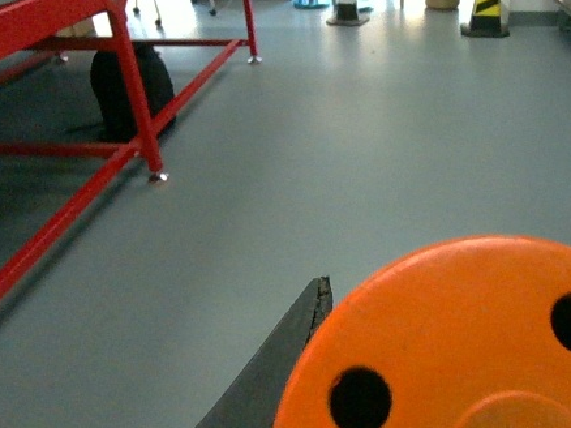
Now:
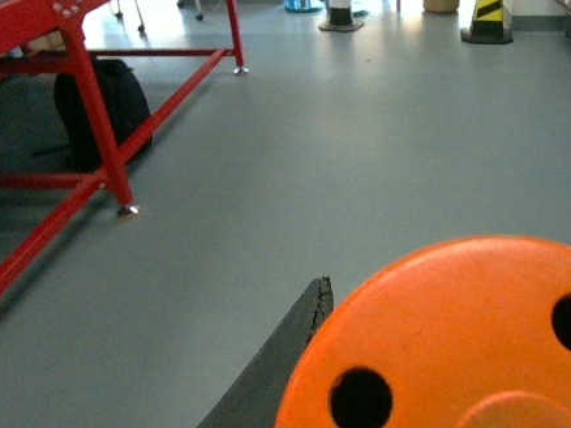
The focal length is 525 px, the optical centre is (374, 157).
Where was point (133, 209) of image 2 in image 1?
[163, 176]
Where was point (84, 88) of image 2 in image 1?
[124, 63]
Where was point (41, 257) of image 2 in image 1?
[84, 214]
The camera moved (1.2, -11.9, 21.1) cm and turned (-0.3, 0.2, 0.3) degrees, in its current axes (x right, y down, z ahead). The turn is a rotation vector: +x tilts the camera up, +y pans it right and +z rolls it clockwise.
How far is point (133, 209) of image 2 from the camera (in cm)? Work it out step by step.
In image 1: (163, 176)
Lens distortion: small
Without the rotation = (163, 176) rotated by (0.3, -0.2, -0.3) degrees = (161, 174)
Shift in y = 174 - 209 = -35 px
Pixels from centre = 174 - 157 = 17 px
Depth = (focal length * move down - pixels from centre * move ahead) / shift = (525 * (-11.9) - 17 * 21.1) / (-35) = (-6247.5 - 358.7) / (-35) = -6606.2 / (-35) = 188.7 cm
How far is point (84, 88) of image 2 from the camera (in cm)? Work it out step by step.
In image 1: (124, 63)
Lens distortion: small
Without the rotation = (124, 63) rotated by (0.3, -0.2, -0.3) degrees = (121, 61)
Shift in x = 121 - 84 = 37 px
Pixels from centre = 121 - 374 = -253 px
Depth = (focal length * move right - pixels from centre * move ahead) / shift = (525 * 1.2 - (-253) * 21.1) / 37 = (630 - (-5338.3)) / 37 = 5968.3 / 37 = 161.3 cm
